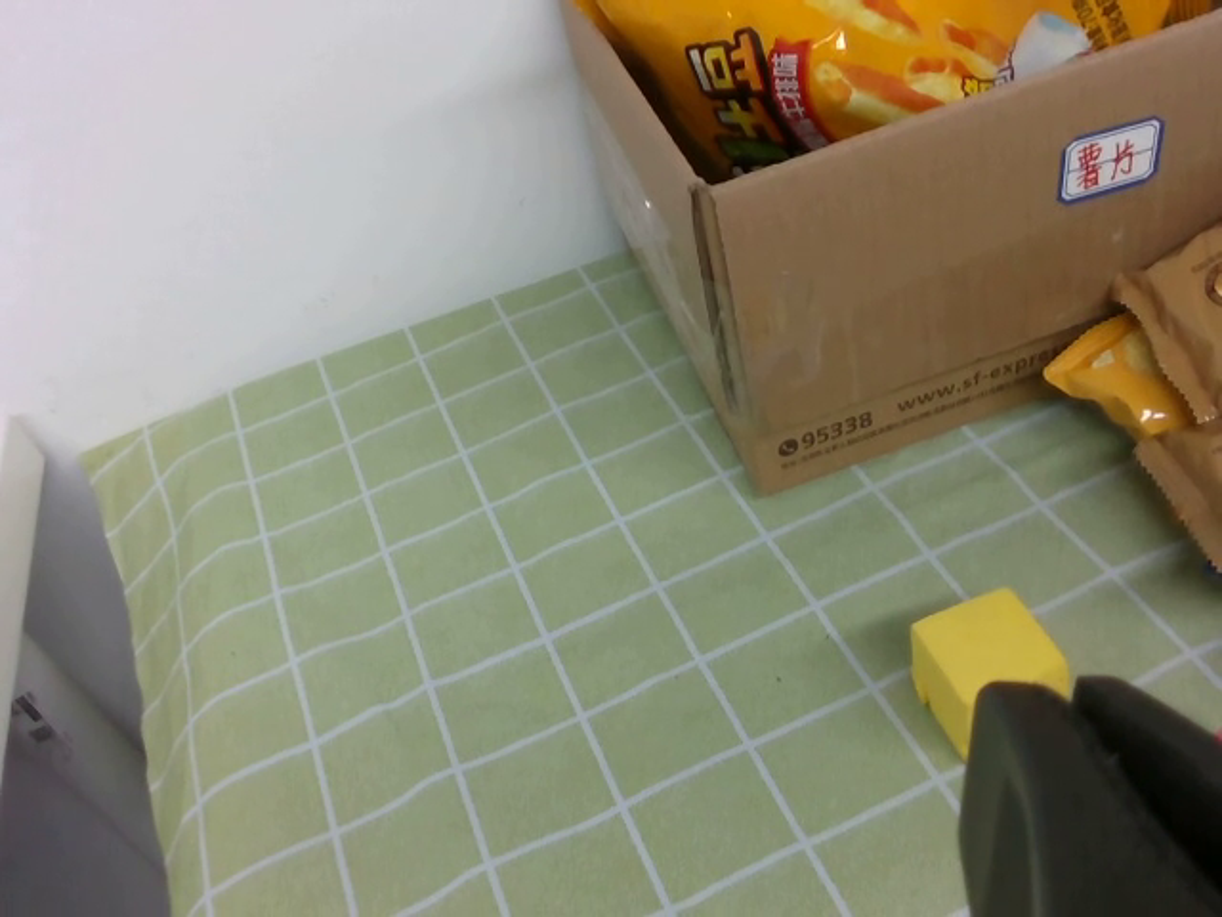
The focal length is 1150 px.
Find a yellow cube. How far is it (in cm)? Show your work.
Pixel: (984, 658)
Endpoints: (923, 701), (1042, 628)
Span in the image = sqrt((1042 - 923)**2 + (701 - 628)**2) = 140 px
Physical span ~ 5.0 cm
Distance from the camera = focal length * physical span / span in the image = 1150 * 5.0 / 140 = 41.1 cm
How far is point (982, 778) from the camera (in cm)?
10.9
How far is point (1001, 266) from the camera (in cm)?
43.8
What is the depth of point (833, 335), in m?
0.439
